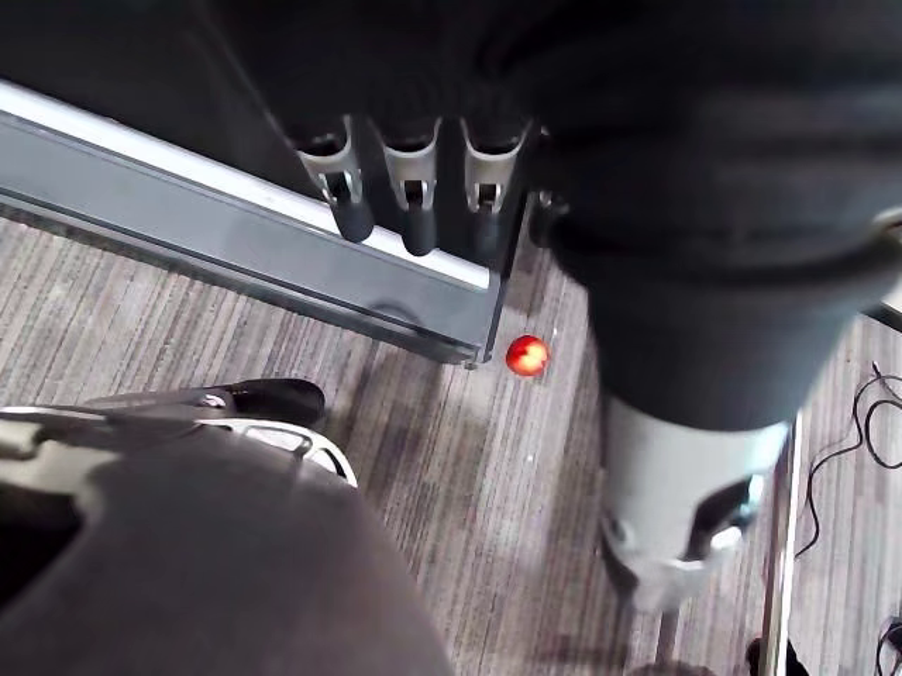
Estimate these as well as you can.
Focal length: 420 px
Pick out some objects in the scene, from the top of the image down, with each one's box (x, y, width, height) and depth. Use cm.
- red ball: [506, 335, 44, 41], 59.8 cm
- black cable: [795, 363, 107, 196], 80.0 cm

